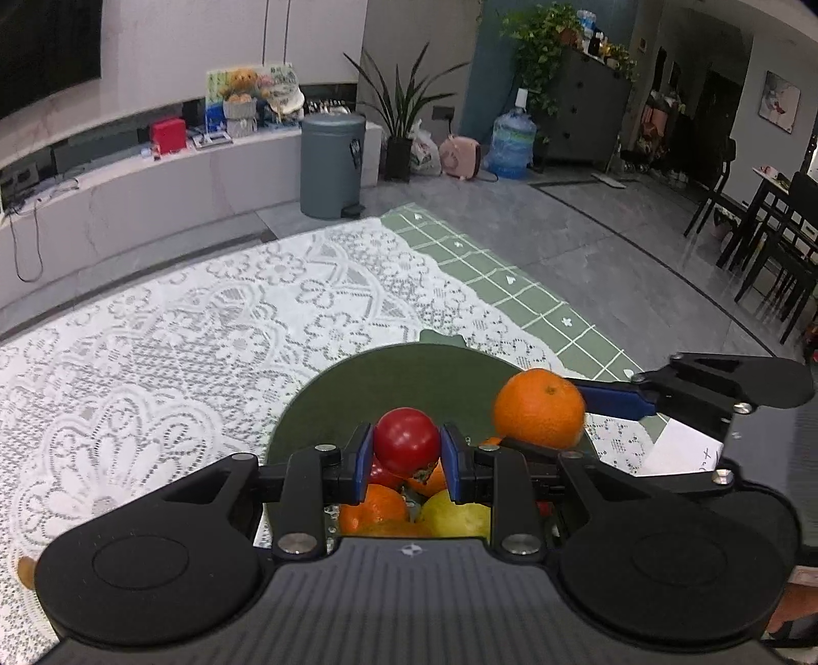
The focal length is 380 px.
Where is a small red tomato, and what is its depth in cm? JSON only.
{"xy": [407, 439], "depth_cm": 14.2}
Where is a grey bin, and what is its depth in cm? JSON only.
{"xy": [331, 137], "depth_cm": 122.5}
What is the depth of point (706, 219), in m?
2.244
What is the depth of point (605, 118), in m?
2.506
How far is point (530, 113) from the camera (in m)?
2.069
